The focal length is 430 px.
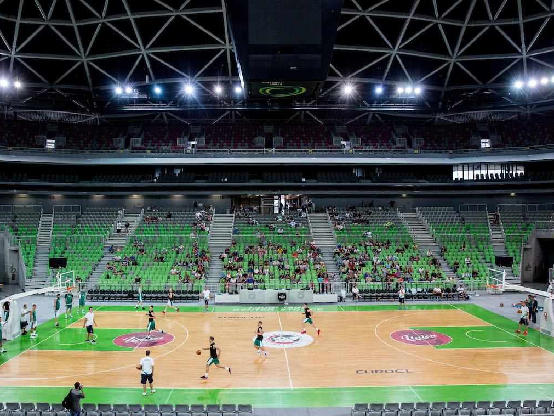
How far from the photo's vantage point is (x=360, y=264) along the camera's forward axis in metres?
35.8

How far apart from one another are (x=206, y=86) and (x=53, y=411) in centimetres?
3741

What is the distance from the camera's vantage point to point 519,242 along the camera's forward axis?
39752 millimetres

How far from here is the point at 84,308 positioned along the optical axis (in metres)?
29.4

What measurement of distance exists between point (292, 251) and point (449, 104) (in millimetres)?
24412

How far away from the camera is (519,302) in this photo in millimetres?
31480

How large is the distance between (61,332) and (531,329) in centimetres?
2592

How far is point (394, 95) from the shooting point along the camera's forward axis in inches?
1801

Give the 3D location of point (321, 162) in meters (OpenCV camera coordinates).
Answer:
(4.93, -5.11, 47.98)

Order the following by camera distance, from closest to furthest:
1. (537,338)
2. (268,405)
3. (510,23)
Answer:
(268,405), (537,338), (510,23)

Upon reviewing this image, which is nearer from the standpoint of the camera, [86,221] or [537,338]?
[537,338]

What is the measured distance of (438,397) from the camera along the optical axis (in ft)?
49.2

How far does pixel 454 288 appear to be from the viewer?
33.4m

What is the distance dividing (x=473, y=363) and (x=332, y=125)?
126 feet

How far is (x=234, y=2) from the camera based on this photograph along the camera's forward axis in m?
11.7

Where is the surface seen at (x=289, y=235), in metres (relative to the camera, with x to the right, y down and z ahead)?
(1.19, 2.60, 41.00)

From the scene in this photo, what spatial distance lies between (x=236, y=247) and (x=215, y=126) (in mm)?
19671

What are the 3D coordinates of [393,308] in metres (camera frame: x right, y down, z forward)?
(8.03, 6.93, 29.78)

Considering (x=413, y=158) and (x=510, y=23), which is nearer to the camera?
(x=510, y=23)

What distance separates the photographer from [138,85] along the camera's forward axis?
142 ft

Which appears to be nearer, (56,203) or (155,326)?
(155,326)

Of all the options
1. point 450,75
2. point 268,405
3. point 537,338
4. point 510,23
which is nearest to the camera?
point 268,405

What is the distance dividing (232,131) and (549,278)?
35504 millimetres
